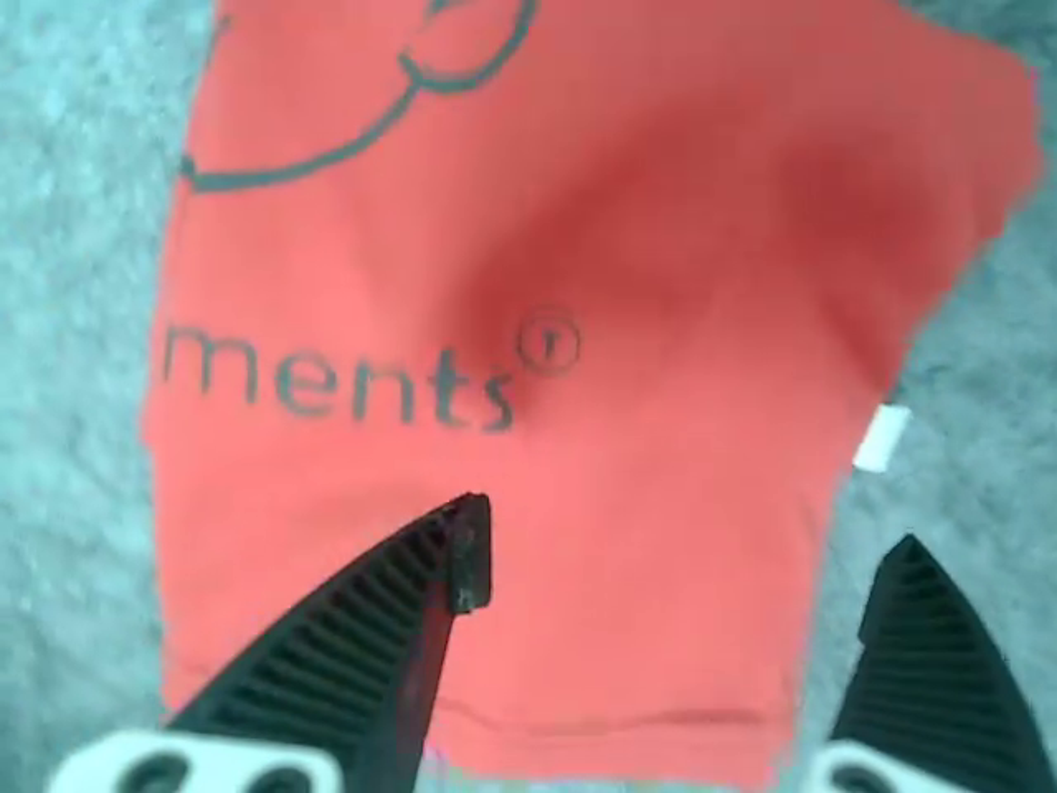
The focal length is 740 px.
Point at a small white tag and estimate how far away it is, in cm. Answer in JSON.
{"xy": [881, 438], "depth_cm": 16.3}
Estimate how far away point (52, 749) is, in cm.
21.4
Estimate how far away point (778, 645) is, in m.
0.178
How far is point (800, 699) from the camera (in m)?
0.183
